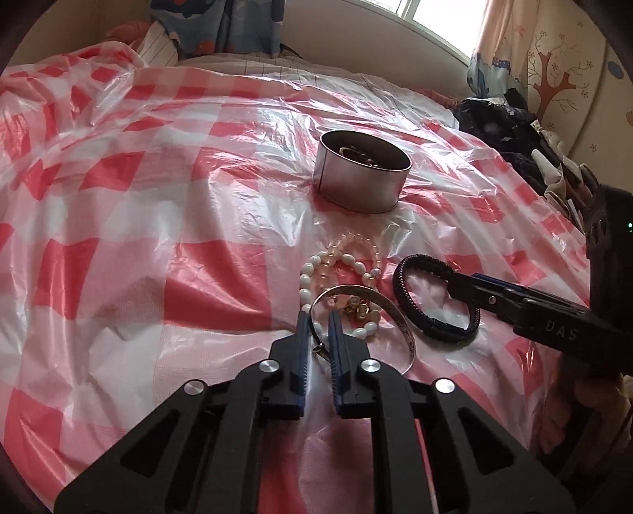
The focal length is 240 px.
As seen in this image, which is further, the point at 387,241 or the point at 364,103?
the point at 364,103

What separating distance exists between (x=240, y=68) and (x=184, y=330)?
0.759 meters

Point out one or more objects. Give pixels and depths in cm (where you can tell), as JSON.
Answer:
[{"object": "white pearl bracelet", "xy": [309, 277]}, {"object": "black braided bracelet", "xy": [435, 332]}, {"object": "red-and-white checked plastic sheet", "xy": [158, 198], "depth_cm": 14.4}, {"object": "pale bead bracelet", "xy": [356, 241]}, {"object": "silver bangle", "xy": [382, 302]}, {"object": "round metal tin", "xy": [362, 186], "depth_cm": 21.0}]

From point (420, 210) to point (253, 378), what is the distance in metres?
0.237

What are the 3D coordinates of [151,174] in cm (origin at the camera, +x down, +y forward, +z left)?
(-6.7, 15.5, 13.1)

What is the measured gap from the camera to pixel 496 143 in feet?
1.918

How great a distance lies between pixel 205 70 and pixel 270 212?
17.53 inches

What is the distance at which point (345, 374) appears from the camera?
7.7 centimetres

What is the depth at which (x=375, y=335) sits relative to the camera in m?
0.139

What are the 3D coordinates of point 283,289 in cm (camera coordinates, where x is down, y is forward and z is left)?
(1.8, 13.9, 1.8)

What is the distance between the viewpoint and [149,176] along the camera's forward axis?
6.05 inches

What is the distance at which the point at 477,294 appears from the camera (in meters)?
0.138

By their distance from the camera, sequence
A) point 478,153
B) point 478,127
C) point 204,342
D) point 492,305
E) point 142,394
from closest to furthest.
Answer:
point 142,394
point 204,342
point 492,305
point 478,153
point 478,127

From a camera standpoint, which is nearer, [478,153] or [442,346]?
[442,346]

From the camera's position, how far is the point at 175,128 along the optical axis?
0.692ft

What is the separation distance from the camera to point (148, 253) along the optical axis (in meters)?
0.120

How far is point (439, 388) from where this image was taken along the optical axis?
0.207 feet

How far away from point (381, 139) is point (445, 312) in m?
0.204
